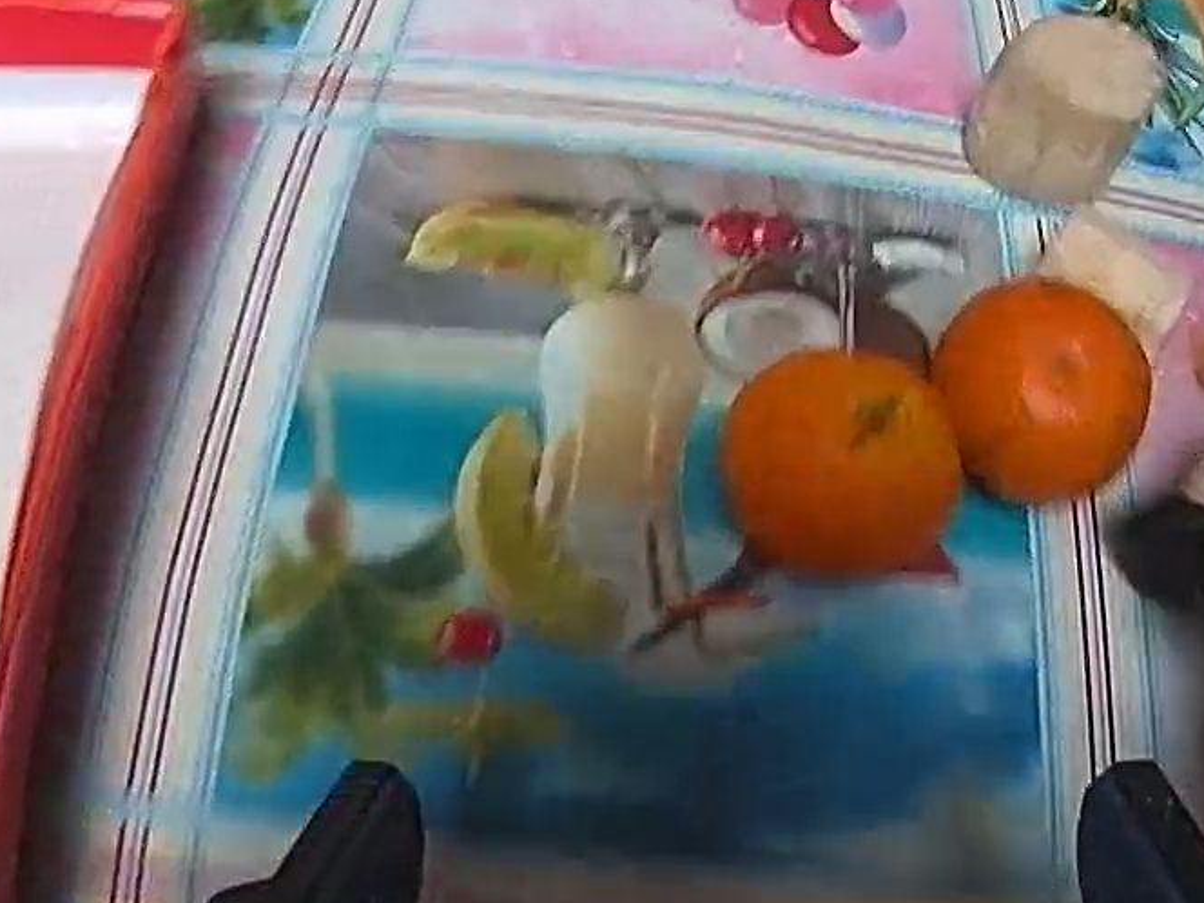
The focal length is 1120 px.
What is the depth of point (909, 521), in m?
0.153
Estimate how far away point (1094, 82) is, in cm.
19.2
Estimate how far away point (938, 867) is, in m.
0.152
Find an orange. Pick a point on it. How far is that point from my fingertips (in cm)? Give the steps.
Where the fingertips would meet: pixel (743, 773), depth ≈ 13.1 cm
Orange: pixel (1038, 368), depth ≈ 15.9 cm
Forward = object depth - fingertip depth = 15.9 - 13.1 = 2.8 cm
Right of the fingertips ≈ 4.3 cm
Down from the fingertips ≈ -5.2 cm
Distance = sqrt(forward^2 + right^2 + down^2) = sqrt(2.8^2 + 4.3^2 + (-5.2)^2) = 7.3 cm
